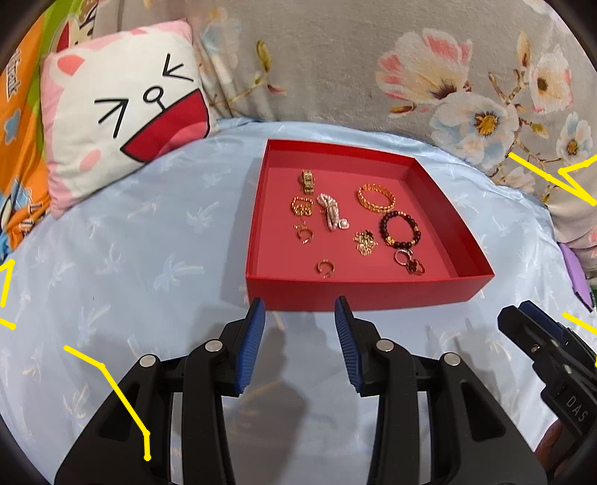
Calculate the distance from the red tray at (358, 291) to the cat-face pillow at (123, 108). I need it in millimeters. Straight line: 405 mm.
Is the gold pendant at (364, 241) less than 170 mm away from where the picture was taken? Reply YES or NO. NO.
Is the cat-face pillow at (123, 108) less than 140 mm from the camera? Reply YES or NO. NO.
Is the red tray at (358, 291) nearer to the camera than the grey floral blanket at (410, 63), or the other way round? That would be the red tray.
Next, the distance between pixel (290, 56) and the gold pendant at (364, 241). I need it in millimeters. roughly 367 mm
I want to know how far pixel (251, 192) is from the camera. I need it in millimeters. Maybe 293 mm.
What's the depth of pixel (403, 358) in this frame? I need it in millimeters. Roughly 67 mm.
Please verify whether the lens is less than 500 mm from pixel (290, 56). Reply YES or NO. YES.
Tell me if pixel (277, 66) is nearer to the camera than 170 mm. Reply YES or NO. NO.
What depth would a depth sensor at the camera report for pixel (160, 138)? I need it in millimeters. 304 mm.
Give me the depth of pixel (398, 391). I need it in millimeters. Depth: 52 mm.
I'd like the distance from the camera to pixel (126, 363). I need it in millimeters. Somewhere near 125 mm.
